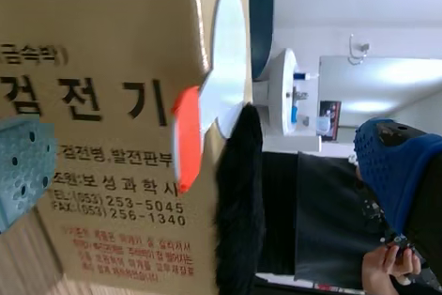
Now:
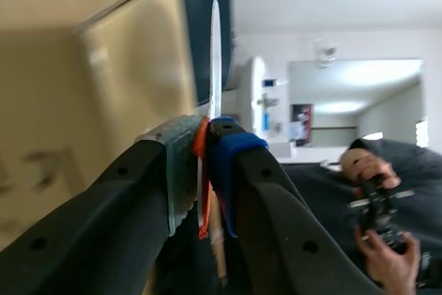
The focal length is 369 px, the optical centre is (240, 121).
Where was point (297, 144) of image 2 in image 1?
[323, 139]
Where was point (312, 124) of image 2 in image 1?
[339, 122]
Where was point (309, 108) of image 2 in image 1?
[336, 105]
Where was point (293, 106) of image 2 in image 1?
[320, 102]
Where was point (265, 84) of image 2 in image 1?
[295, 77]
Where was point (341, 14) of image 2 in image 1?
[376, 10]
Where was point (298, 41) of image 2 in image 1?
[331, 36]
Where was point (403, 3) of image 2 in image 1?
out of view
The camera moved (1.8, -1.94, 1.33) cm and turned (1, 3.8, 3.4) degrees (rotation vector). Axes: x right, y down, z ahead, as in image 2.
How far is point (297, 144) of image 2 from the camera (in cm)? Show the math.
Same point in image 1: (323, 139)
Lens distortion: small
Corrected for the turn = (323, 139) rotated by (-1, -3.8, -3.4) degrees = (299, 141)
Shift in y = 141 − 144 = -3 px, too small to triangulate
Estimated depth ≈ 284.0 cm
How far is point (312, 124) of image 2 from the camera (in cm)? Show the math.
Same point in image 1: (339, 122)
Lens distortion: small
Corrected for the turn = (339, 122) rotated by (-1, -3.8, -3.4) degrees = (313, 123)
Shift in x = 313 − 312 = 1 px, too small to triangulate
Estimated depth ≈ 305.3 cm
